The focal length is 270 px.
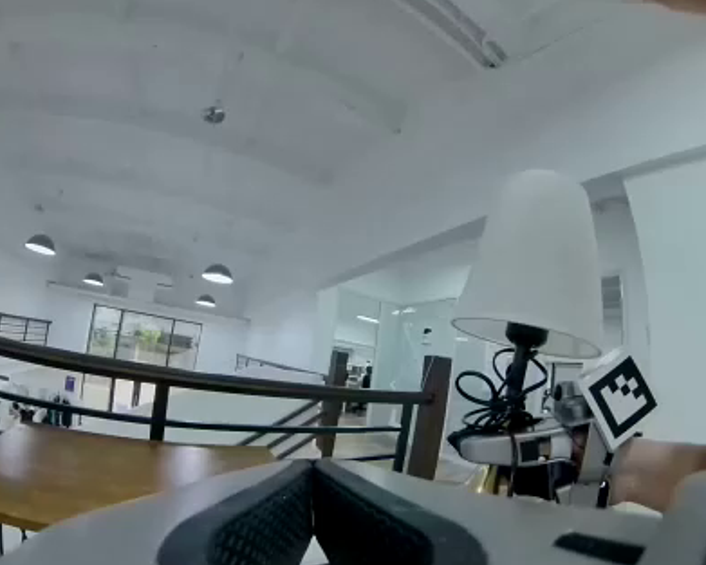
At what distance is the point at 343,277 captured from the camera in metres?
3.175

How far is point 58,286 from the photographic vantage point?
445.8 cm

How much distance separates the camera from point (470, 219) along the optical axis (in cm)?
180.6

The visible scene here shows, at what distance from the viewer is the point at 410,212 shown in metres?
2.318

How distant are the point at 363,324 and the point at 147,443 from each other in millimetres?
4185

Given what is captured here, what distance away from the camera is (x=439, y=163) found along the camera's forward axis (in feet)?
7.053

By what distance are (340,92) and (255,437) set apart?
3.449m

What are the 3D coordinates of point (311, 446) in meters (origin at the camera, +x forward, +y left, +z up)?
(2.596, 0.414, -1.782)

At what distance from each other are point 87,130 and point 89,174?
1.110 m

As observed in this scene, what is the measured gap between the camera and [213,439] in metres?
1.958

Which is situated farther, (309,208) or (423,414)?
(309,208)

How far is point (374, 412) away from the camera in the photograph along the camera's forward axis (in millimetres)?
4215

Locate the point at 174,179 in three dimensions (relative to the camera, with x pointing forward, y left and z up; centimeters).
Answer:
(359.8, 264.5, 168.3)

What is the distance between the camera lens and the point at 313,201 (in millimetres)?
4168

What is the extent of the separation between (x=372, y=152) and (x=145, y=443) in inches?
127.35

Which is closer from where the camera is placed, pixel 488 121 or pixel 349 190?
pixel 488 121

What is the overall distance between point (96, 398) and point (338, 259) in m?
7.568

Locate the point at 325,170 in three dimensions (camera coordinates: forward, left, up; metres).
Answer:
(3.557, 0.327, 1.488)

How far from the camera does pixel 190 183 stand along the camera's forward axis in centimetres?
372.2

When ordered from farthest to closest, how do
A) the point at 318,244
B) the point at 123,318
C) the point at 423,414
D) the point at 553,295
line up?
1. the point at 123,318
2. the point at 318,244
3. the point at 423,414
4. the point at 553,295

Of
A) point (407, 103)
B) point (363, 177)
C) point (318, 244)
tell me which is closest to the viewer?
point (407, 103)

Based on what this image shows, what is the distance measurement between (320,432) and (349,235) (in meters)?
2.242

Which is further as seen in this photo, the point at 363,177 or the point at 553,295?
the point at 363,177
